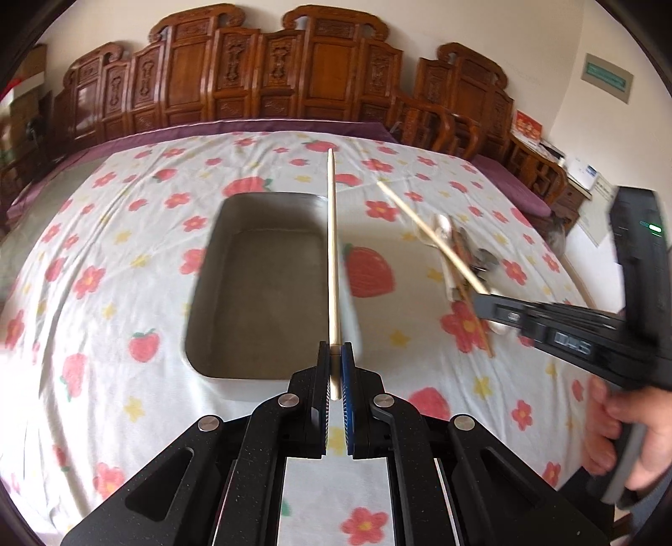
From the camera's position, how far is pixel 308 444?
67 mm

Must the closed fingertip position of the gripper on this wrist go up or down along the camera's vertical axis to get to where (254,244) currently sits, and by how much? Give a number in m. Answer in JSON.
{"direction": "up", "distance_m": 0.083}

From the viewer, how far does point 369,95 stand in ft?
3.305

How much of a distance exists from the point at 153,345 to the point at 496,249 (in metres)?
0.494

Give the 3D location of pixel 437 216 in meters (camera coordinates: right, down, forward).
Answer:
(0.154, -0.105, 0.364)

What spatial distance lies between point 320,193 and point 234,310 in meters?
0.238

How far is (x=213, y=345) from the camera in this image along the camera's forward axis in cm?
20.4

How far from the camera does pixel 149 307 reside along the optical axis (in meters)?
0.214

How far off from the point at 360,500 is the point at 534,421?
8.19 inches

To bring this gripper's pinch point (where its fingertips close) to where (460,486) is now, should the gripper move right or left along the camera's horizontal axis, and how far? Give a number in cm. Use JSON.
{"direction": "right", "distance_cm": 3.4}

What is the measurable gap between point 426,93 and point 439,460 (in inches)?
59.18

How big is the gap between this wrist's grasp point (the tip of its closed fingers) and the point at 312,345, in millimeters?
98

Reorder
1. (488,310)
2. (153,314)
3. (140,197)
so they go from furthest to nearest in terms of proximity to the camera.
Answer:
(140,197)
(153,314)
(488,310)

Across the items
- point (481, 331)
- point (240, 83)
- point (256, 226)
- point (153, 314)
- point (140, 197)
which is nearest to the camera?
point (153, 314)

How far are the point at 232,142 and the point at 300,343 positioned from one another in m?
0.507

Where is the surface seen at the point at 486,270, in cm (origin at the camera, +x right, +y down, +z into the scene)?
(22.1, -2.2, 33.2)

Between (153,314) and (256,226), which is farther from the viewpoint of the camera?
(256,226)

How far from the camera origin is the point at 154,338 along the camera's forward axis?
196 mm

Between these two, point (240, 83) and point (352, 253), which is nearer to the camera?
point (352, 253)

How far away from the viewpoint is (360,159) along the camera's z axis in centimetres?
50.2

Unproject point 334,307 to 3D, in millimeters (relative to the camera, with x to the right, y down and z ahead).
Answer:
(-1, 12, 140)

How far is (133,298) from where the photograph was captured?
216 millimetres

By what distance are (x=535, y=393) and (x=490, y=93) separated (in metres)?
1.631

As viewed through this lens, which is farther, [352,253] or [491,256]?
[491,256]

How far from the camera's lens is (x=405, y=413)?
0.072 meters

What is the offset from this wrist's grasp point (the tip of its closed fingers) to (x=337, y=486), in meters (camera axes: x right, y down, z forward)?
(0.001, 0.113, 0.019)

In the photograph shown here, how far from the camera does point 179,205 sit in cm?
32.3
